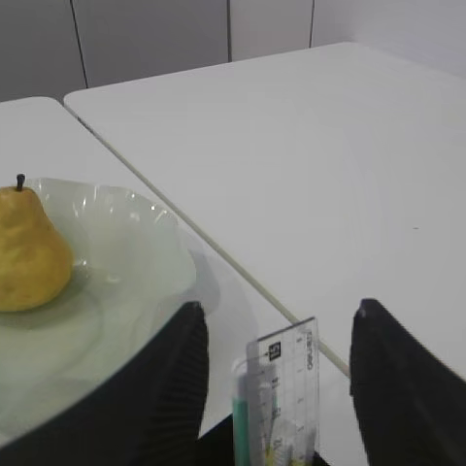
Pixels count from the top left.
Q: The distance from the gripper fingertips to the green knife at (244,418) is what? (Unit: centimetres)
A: 5.2 centimetres
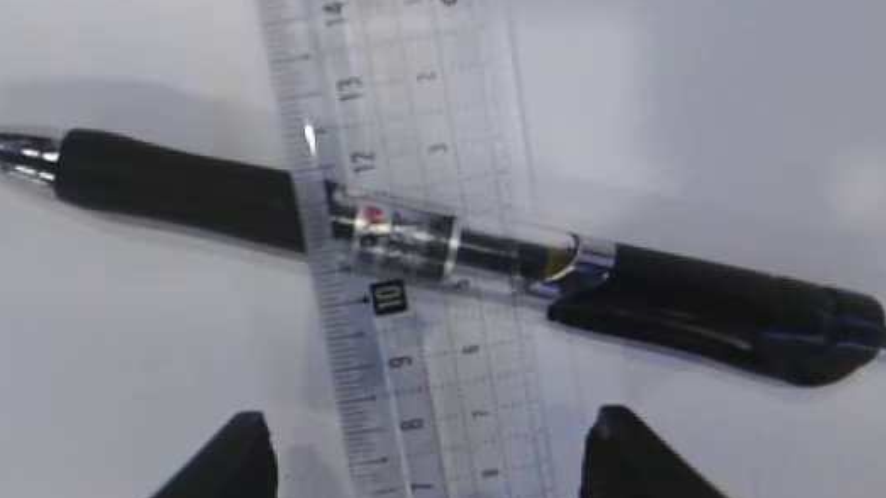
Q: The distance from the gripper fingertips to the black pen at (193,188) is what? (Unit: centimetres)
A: 4.9 centimetres
